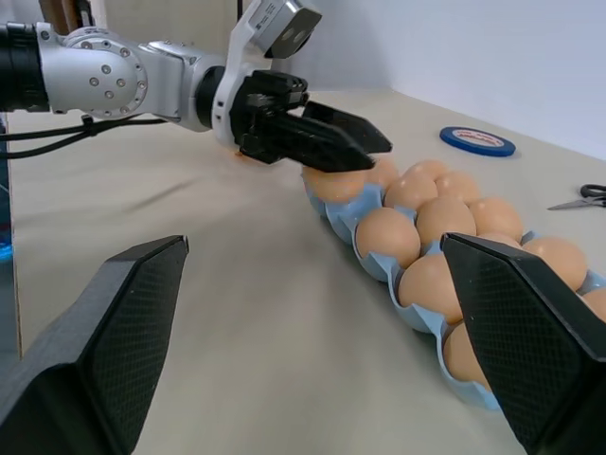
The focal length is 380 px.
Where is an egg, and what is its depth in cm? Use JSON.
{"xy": [385, 232], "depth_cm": 26.0}
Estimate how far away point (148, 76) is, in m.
0.27
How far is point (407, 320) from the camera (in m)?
0.23
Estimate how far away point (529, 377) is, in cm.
6.7
